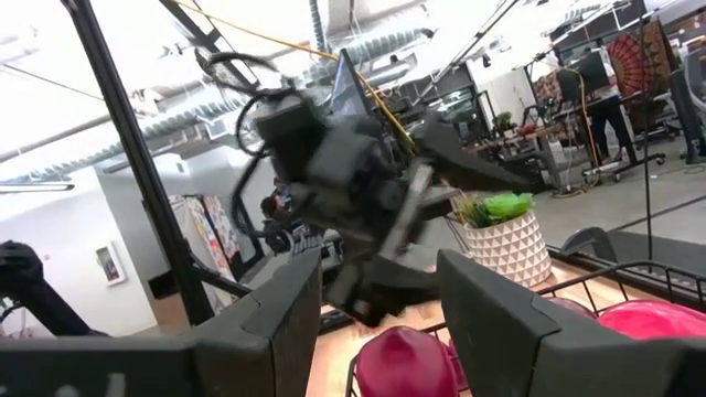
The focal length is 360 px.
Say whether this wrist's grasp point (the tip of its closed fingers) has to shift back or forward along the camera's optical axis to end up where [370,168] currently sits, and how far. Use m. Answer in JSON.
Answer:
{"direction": "forward", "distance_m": 0.169}

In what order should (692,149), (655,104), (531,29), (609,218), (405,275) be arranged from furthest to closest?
(531,29)
(655,104)
(692,149)
(609,218)
(405,275)

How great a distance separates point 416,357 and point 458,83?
18.930 feet

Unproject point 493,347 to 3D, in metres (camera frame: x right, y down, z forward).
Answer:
(0.029, 0.030, 0.073)

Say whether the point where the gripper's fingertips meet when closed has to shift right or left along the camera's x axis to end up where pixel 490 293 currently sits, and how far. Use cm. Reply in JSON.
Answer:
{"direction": "right", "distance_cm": 1.9}

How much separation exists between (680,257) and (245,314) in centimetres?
281.0

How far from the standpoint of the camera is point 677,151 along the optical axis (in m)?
4.07

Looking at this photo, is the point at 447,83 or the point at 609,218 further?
the point at 447,83

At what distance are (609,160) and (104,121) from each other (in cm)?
599.9

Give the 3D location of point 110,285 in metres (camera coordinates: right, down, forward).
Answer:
(-3.254, 1.146, 4.813)

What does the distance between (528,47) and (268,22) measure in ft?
12.28

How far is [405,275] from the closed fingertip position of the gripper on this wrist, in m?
0.15

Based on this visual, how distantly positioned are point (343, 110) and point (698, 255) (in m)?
2.23

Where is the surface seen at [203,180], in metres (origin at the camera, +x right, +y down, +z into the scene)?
(-2.241, -0.314, 5.444)

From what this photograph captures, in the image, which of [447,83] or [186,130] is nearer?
[186,130]

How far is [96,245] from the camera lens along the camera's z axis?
477.6 cm

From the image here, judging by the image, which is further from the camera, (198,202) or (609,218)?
(198,202)

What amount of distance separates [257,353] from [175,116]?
4989 mm

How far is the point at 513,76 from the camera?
17.147ft

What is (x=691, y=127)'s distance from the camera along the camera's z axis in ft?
11.72

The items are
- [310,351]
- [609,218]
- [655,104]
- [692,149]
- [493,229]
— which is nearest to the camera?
[310,351]

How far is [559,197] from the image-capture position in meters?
4.24

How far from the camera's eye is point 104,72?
0.72 m

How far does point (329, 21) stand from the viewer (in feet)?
13.59

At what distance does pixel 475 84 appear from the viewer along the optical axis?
5.39 meters

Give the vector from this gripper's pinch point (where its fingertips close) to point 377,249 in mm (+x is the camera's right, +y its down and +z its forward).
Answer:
(11, 20, 170)

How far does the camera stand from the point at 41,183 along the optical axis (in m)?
4.47
